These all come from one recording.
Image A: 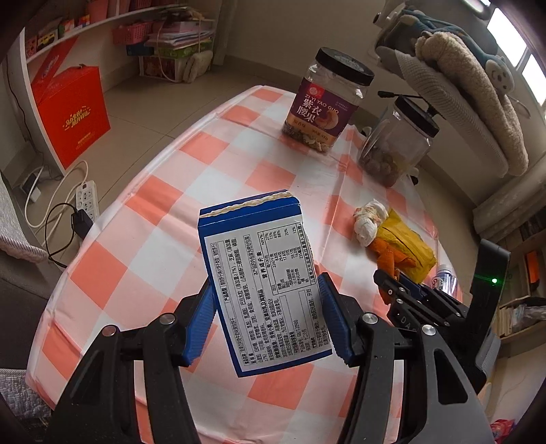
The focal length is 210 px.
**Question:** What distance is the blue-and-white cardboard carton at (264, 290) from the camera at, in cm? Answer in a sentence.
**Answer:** The camera is 10.4 centimeters from the blue-and-white cardboard carton at (264, 290).

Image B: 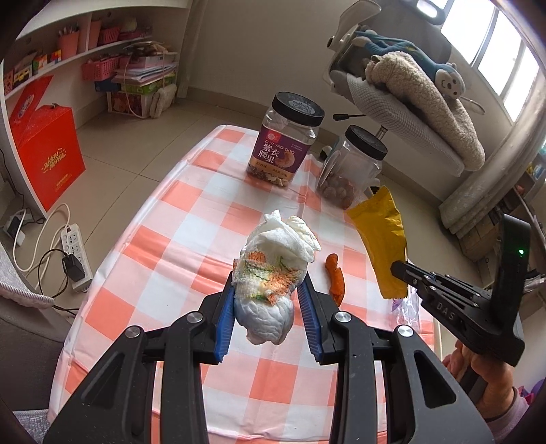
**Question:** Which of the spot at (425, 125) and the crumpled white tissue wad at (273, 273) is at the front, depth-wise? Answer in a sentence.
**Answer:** The crumpled white tissue wad at (273, 273) is the nearer one.

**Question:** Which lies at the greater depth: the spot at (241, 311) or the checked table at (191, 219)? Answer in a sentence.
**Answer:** That would be the checked table at (191, 219).

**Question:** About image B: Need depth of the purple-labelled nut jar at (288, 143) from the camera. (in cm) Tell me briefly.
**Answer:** Roughly 33.9 centimeters from the viewpoint.

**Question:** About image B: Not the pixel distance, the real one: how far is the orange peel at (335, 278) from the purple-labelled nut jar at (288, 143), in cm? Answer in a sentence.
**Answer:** They're about 23.5 centimeters apart.

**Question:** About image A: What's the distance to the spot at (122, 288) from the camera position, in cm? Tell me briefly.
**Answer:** 17.1 centimeters or so.

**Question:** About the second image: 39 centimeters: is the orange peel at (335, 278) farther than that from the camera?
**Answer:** No

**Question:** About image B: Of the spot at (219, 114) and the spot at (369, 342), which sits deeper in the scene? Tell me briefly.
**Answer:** The spot at (219, 114), I'd say.

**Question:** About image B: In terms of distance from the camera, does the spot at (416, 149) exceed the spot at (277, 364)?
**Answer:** Yes

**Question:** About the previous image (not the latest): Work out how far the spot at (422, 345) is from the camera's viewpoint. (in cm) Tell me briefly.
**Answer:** 5.4 centimeters or so.

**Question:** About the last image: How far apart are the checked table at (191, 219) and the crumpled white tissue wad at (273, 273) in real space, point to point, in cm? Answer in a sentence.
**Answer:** They're about 25.3 centimeters apart.

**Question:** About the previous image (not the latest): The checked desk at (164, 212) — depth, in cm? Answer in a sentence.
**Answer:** The depth is 22.3 centimeters.

